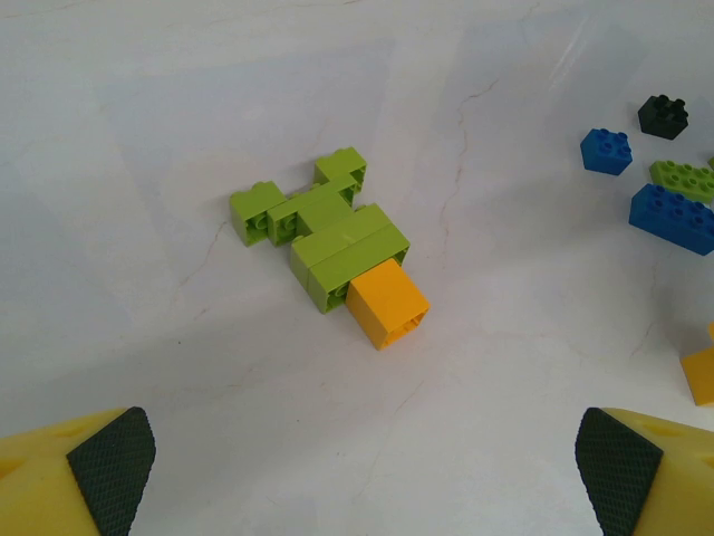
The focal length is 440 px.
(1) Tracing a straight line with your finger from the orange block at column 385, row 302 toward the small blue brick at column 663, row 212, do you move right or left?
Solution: Right.
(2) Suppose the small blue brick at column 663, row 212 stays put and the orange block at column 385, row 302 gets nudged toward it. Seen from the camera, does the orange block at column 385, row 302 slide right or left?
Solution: Right.
